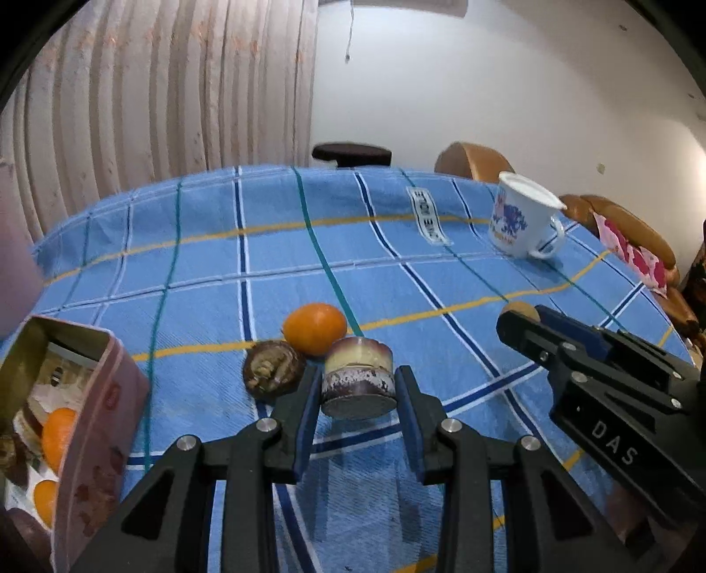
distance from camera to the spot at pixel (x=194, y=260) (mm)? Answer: 238 mm.
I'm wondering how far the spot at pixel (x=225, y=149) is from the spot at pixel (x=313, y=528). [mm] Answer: roughly 1640 mm
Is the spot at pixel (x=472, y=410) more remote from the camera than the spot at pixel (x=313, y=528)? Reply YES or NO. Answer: YES
